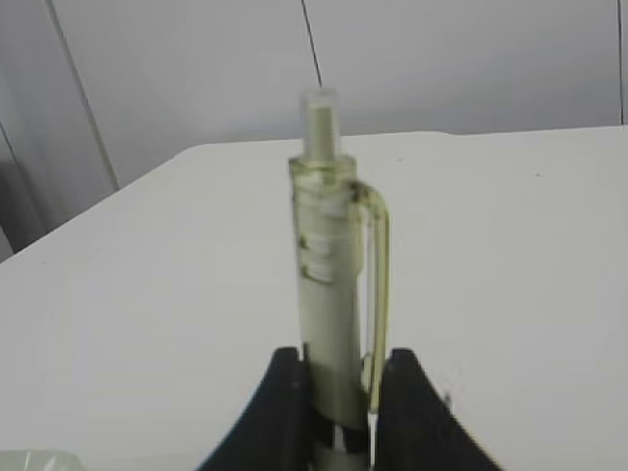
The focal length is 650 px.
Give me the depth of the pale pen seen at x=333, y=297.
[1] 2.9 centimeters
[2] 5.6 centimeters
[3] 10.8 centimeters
3
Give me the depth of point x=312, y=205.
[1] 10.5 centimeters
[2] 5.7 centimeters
1
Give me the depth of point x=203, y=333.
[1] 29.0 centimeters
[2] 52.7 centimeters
2
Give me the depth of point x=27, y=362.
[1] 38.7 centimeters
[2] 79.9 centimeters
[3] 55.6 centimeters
3
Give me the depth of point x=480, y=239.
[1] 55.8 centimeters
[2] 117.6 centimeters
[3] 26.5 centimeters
1
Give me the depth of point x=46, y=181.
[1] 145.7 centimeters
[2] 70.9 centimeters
1
